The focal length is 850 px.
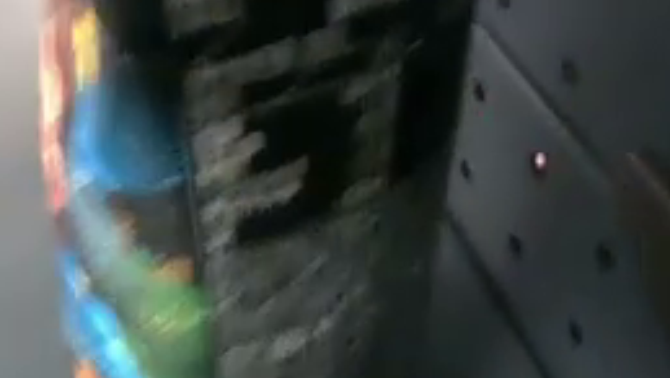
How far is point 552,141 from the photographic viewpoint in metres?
0.19

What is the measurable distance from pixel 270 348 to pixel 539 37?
10.1cm

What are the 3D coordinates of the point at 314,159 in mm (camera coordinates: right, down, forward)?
(-3, -4, 100)

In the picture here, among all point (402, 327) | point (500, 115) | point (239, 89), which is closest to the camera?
point (239, 89)

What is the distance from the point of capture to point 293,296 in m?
0.11

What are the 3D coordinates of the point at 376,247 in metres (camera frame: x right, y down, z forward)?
(0.005, 0.008, 0.116)

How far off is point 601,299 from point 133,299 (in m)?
0.11

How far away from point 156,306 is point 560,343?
0.395ft

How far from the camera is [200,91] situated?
0.09 meters

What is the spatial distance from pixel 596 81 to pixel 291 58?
9.7cm

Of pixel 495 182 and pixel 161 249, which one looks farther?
pixel 495 182

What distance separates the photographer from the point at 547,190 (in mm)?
197

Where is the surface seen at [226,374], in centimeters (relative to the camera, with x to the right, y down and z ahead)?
(-1.6, 2.7, 12.1)

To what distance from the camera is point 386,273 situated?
12.1 cm

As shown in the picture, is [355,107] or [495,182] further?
[495,182]

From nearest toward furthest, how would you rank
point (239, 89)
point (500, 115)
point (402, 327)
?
1. point (239, 89)
2. point (402, 327)
3. point (500, 115)

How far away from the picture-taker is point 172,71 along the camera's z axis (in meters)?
0.09

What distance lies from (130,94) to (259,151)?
1.6 cm

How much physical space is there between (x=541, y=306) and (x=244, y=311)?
0.11 meters

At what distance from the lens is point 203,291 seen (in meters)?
0.11

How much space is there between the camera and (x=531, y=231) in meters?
0.21

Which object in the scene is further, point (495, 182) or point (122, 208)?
point (495, 182)

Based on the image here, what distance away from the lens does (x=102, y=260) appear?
0.366 ft
